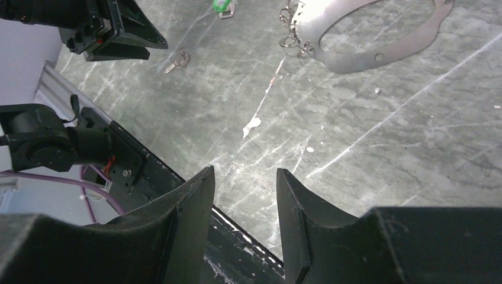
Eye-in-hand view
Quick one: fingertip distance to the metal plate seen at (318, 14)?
approximately 9.4 inches
